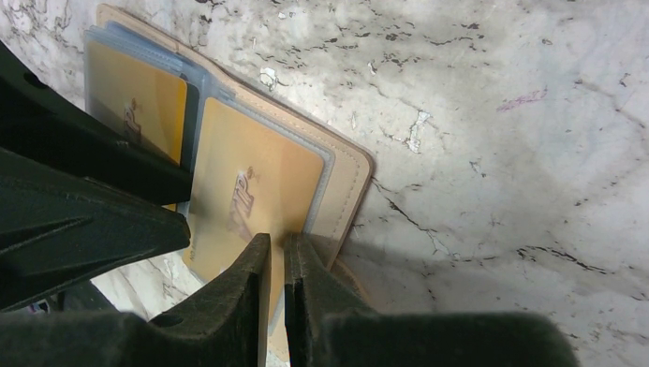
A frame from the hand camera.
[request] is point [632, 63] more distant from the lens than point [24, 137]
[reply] No
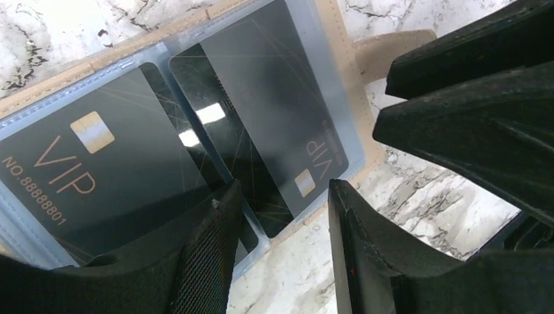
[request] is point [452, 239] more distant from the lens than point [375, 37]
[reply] Yes
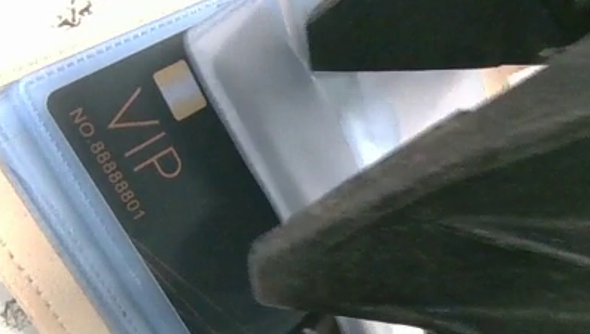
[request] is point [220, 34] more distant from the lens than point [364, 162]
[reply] No
